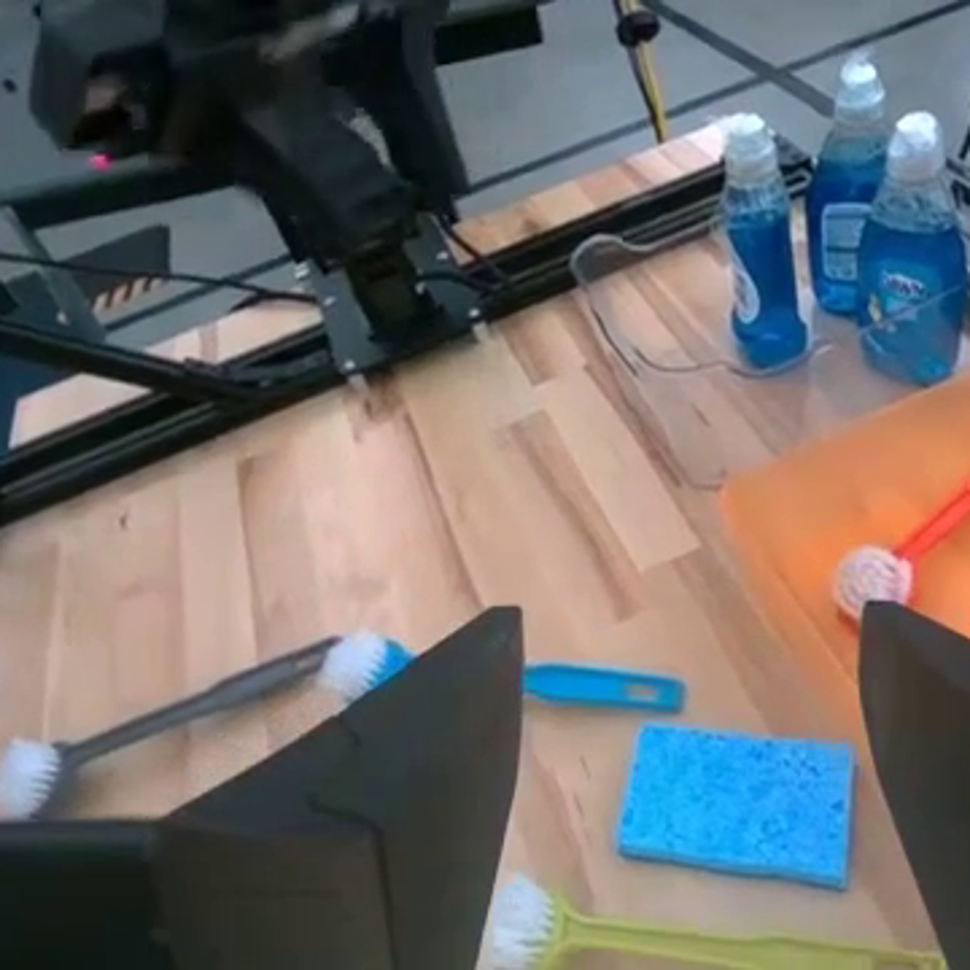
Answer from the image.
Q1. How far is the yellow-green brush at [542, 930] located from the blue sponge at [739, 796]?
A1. Close to 105mm.

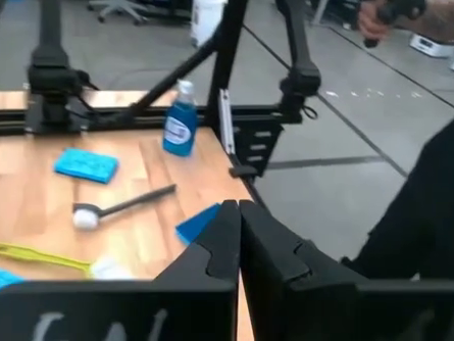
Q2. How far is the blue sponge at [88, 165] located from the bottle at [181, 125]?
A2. Close to 203mm.

